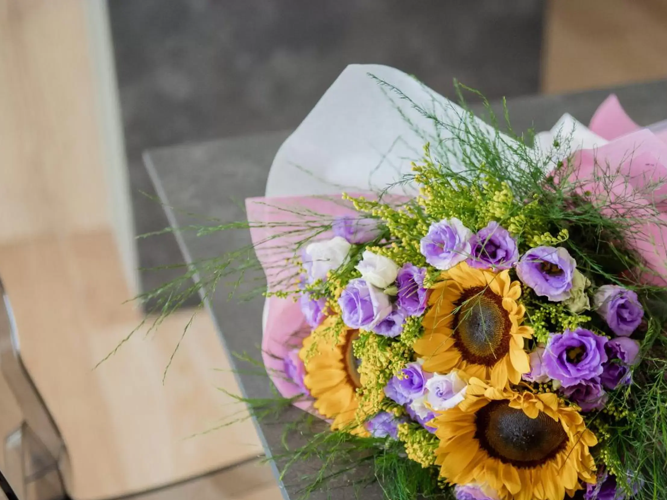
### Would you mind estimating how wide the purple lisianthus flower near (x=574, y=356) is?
Looks like 49 millimetres.

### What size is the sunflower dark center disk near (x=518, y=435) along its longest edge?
I'd say 71 millimetres.

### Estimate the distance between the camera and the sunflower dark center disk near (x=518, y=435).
The sunflower dark center disk near (x=518, y=435) sits about 1137 millimetres away.

